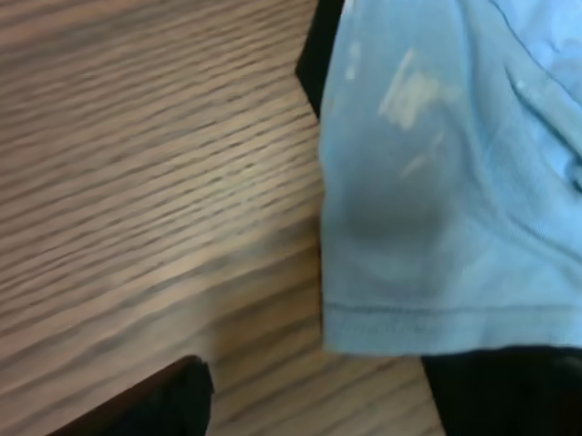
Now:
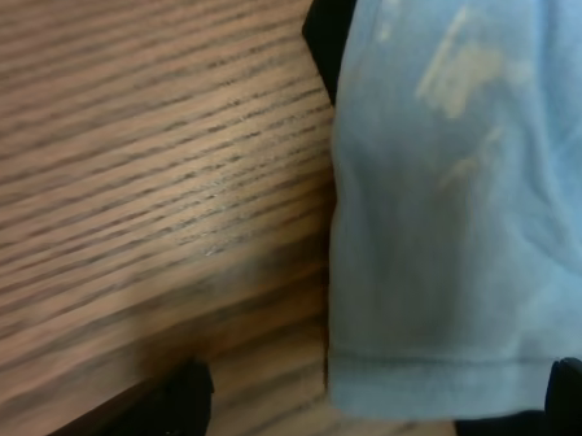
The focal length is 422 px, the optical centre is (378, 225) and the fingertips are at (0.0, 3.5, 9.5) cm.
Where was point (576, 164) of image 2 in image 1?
[501, 158]
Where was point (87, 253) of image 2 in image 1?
[148, 237]
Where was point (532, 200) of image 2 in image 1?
[470, 186]
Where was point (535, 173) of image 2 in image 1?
[470, 166]
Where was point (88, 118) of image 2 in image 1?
[147, 140]
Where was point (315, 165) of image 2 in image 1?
[308, 168]
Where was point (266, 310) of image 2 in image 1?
[275, 276]
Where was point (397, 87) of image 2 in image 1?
[364, 108]
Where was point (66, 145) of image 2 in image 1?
[133, 160]
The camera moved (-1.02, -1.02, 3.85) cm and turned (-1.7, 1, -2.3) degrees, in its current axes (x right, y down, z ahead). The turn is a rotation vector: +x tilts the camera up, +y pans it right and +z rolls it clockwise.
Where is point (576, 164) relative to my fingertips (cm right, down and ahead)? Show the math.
Match in image 1: (501, 158)
Lens distortion: small
With the camera's turn undone = (501, 158) rotated by (1.7, -1, 2.3) degrees = (496, 150)
Parallax in x = 496 - 576 = -80 px
Pixels from centre = 496 - 378 = 118 px
Depth = (focal length * move right - pixels from centre * move ahead) / parallax = (422 * (-1.02) - 118 * 3.85) / (-80) = (-430.44 - 454.3) / (-80) = -884.74 / (-80) = 11.1 cm
Right of the camera = (x - centre x) * depth / focal length = (576 - 378) * 11.1 / 422 = 5.2 cm
Down from the camera = (y - centre y) * depth / focal length = (164 - 225) * 11.1 / 422 = -1.6 cm
From the fingertips = (right, down, depth) - fingertips = (5.2, -1.6, 11.1) - (0.0, 3.5, 9.5) = (5.2, -5.1, 1.6) cm
Would the fingertips close on that exact spot? no
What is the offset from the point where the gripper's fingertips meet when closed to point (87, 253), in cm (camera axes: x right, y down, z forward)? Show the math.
Match in image 1: (148, 237)
Lens distortion: small
With the camera's turn undone = (148, 237) rotated by (1.7, -1, 2.3) degrees = (138, 215)
Parallax in x = 138 - 87 = 51 px
Pixels from centre = 138 - 378 = -240 px
Depth = (focal length * move right - pixels from centre * move ahead) / parallax = (422 * (-1.02) - (-240) * 3.85) / 51 = (-430.44 - (-924)) / 51 = 493.56 / 51 = 9.7 cm
Right of the camera = (x - centre x) * depth / focal length = (87 - 378) * 9.7 / 422 = -6.7 cm
Down from the camera = (y - centre y) * depth / focal length = (253 - 225) * 9.7 / 422 = 0.6 cm
From the fingertips = (right, down, depth) - fingertips = (-6.7, 0.6, 9.7) - (0.0, 3.5, 9.5) = (-6.7, -2.9, 0.2) cm
Would the fingertips close on that exact spot? no
